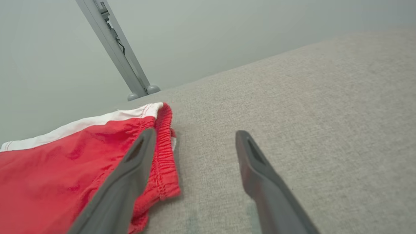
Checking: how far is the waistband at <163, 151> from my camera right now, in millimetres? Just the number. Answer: 188
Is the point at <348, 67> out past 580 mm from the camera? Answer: no
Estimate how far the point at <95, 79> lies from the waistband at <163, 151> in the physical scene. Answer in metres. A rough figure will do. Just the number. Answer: 0.54
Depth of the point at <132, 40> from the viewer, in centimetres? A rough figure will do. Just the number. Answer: 57
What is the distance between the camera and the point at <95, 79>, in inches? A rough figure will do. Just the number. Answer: 24
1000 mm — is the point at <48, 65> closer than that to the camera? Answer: yes
